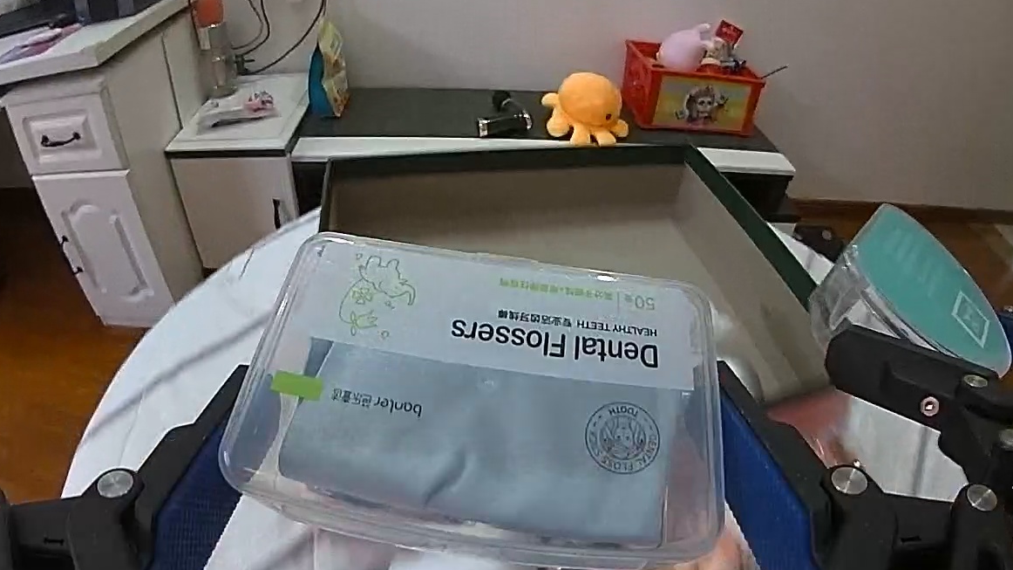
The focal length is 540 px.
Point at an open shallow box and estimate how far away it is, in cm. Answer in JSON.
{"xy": [507, 195], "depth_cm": 39.3}
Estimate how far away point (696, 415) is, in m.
0.087
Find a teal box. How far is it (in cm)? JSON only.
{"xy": [917, 291], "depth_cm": 11.1}
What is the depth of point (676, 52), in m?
1.206
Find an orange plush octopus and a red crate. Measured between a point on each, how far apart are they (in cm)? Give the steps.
Orange plush octopus: at (583, 106), depth ≈ 113.5 cm
Red crate: at (690, 95), depth ≈ 121.0 cm
Gap across the image ≈ 29.3 cm
Depth gap = 121.0 - 113.5 = 7.5 cm
Total distance = sqrt(gap across the image^2 + depth gap^2) = sqrt(29.3^2 + 7.5^2) = 30.2 cm
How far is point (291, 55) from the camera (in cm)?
130.7
